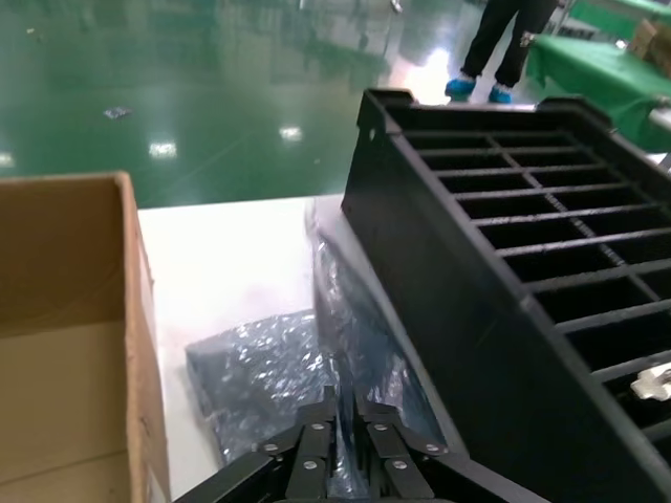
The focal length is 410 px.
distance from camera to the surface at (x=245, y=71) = 2.64 meters
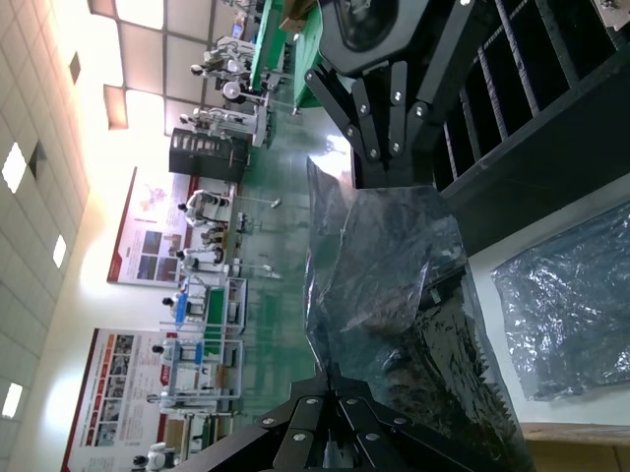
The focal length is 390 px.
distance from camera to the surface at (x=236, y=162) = 7.30 meters
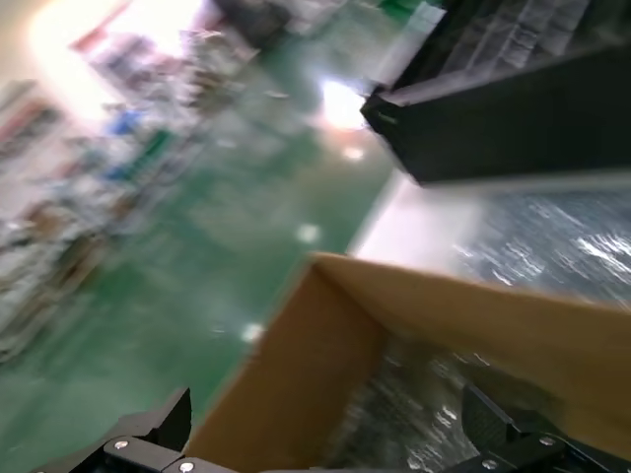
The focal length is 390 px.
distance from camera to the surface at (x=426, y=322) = 0.33 meters
